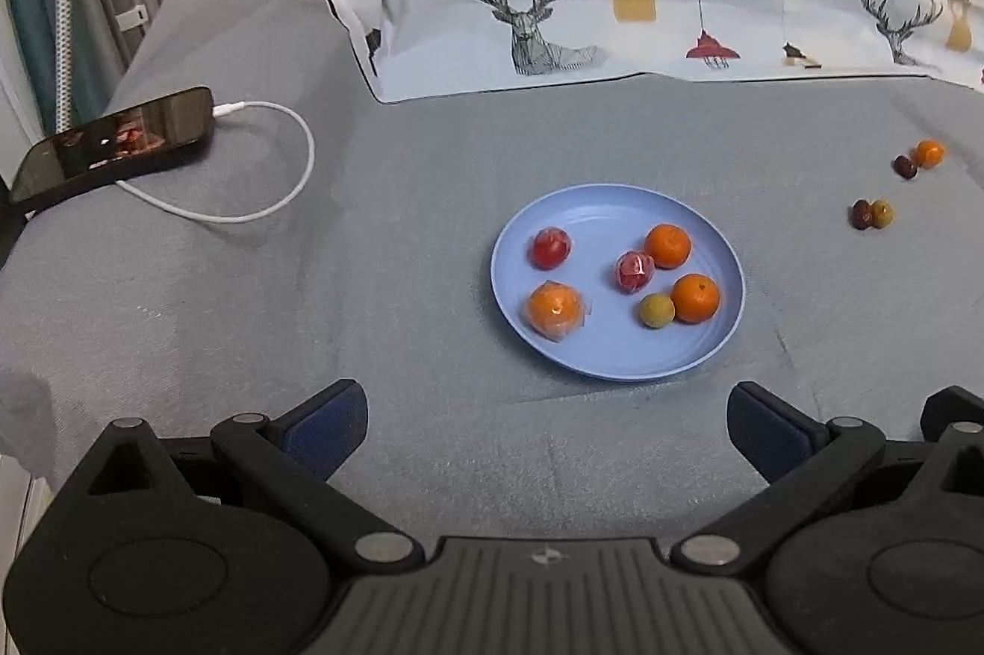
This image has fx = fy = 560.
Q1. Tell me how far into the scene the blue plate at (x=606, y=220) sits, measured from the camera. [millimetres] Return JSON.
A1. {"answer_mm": 484}

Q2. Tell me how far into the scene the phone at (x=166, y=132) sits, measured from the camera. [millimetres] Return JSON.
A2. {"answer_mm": 292}

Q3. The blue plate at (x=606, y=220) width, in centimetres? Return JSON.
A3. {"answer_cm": 20.1}

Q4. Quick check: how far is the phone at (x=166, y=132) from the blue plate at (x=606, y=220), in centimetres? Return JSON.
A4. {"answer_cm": 35.8}

